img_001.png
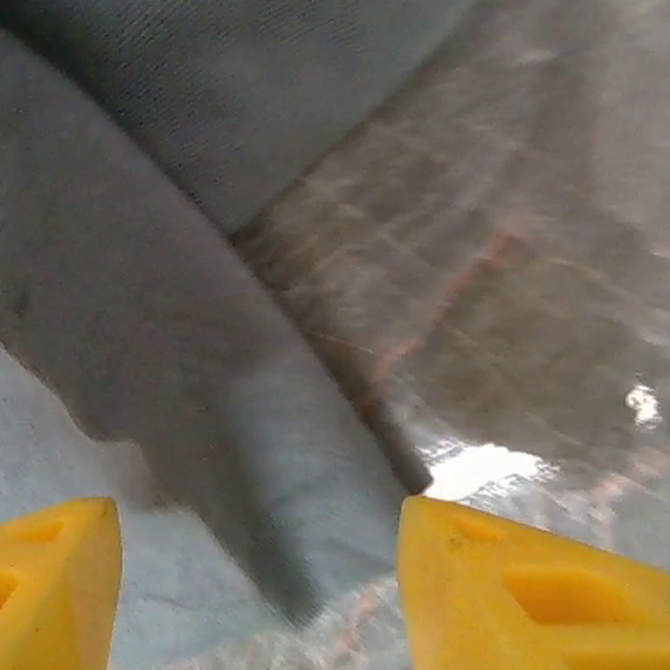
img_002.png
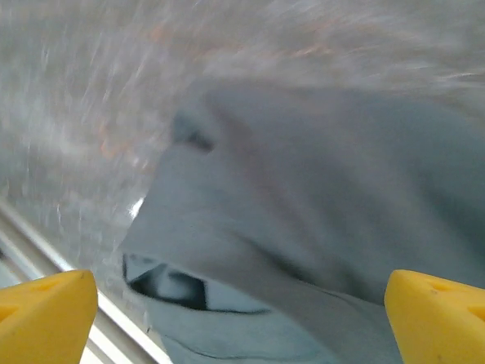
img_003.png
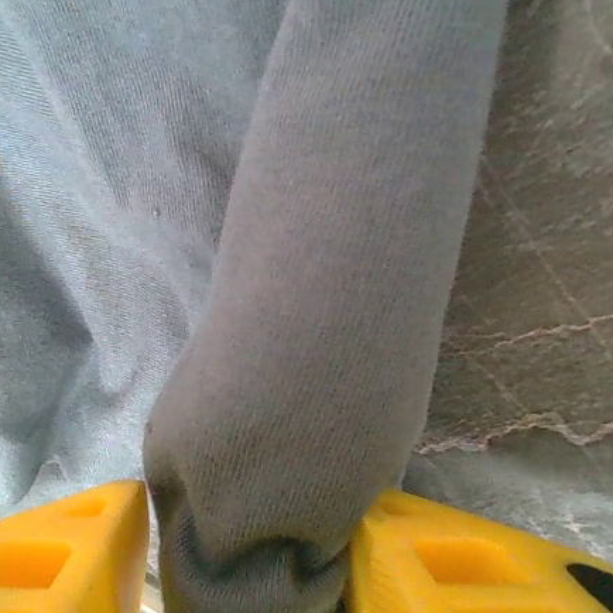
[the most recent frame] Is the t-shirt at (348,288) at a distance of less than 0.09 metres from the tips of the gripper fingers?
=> yes
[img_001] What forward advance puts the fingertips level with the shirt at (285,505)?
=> 0.017 metres forward.
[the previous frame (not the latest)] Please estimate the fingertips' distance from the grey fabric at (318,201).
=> 0.110 metres away.
